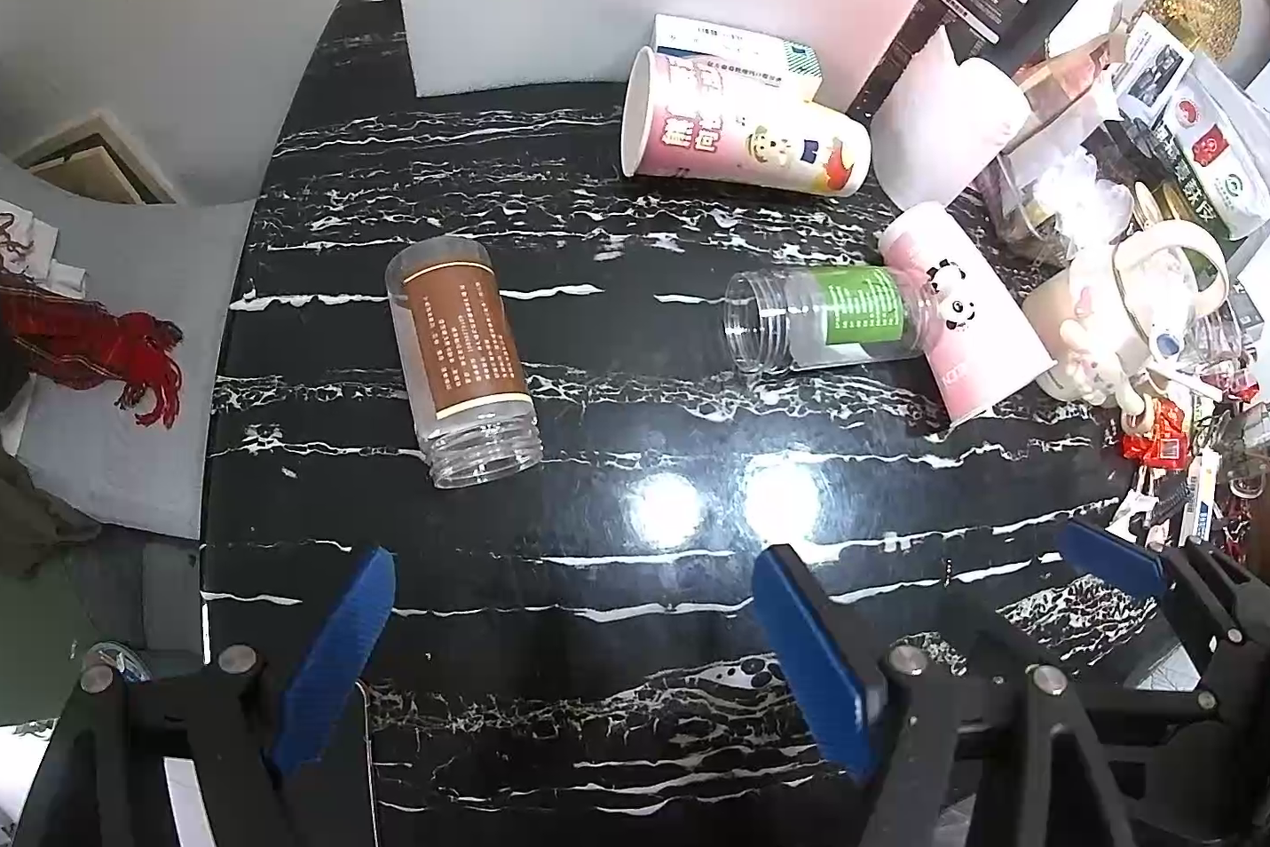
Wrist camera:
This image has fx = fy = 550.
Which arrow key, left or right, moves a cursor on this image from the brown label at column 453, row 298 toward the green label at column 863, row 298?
right

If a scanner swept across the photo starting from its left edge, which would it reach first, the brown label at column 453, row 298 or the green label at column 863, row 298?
the brown label

